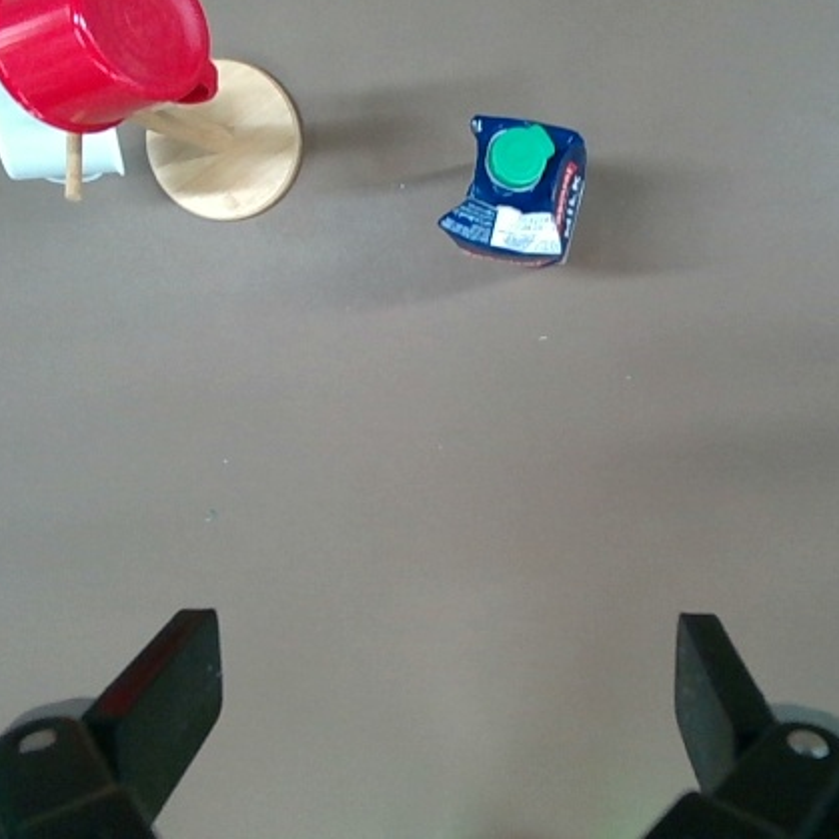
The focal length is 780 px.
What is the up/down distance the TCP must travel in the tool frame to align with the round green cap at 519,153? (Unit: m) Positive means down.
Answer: -0.154
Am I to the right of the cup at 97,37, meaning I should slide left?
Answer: Yes
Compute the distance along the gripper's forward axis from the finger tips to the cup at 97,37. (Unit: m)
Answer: 0.173
